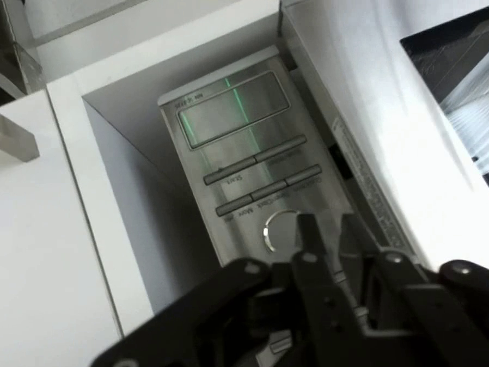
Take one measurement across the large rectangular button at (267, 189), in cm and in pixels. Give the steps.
Real size: about 2.2 cm
Edges: (252, 197), (285, 182)
Size in pixels = sqrt((285 - 252)^2 + (197 - 182)^2) = 36 px
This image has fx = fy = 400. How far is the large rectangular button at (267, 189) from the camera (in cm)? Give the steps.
Distance = focal length * real size / size in pixels = 400 * 2.2 / 36 = 24.4 cm
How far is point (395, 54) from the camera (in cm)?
21.7
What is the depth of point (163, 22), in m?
0.693
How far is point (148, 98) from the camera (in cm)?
28.5
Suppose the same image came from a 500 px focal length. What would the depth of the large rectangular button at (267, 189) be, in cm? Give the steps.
Distance = focal length * real size / size in pixels = 500 * 2.2 / 36 = 30.6 cm
